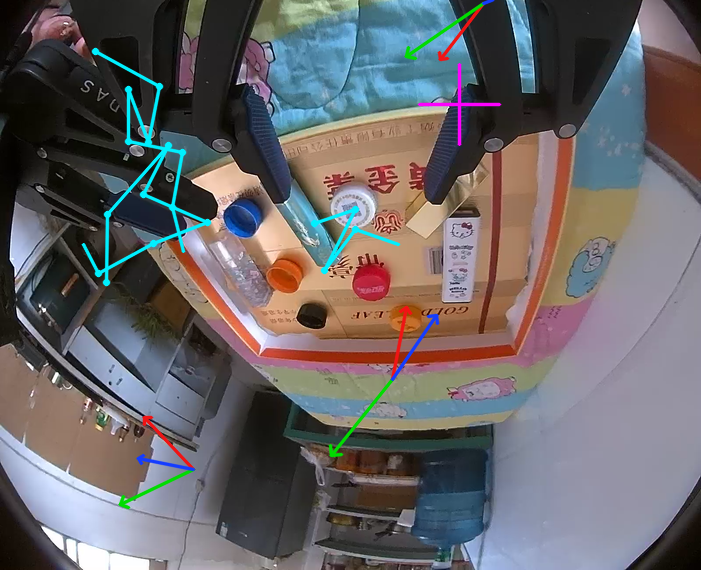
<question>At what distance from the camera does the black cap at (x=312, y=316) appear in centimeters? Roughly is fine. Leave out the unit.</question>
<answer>28</answer>
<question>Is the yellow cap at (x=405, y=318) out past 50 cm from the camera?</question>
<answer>No.</answer>
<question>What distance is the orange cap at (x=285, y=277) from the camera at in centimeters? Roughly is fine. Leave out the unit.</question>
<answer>24</answer>
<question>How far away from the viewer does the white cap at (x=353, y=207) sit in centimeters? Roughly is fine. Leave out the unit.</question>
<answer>17</answer>
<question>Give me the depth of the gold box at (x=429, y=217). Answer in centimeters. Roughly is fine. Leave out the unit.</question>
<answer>16</answer>
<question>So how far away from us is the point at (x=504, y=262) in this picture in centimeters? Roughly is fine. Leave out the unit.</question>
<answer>19</answer>
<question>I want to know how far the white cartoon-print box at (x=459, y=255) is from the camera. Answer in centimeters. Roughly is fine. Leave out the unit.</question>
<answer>18</answer>
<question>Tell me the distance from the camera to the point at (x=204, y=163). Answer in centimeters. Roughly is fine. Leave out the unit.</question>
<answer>17</answer>
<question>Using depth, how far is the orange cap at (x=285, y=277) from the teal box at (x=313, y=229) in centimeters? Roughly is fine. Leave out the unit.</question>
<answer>7</answer>
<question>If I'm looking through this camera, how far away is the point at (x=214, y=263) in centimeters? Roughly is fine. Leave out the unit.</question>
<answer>25</answer>
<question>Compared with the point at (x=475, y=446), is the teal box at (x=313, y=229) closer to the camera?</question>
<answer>Yes.</answer>
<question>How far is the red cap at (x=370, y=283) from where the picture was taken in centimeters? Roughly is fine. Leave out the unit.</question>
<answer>21</answer>
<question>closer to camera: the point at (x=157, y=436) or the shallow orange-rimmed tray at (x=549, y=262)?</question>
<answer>shallow orange-rimmed tray at (x=549, y=262)</answer>
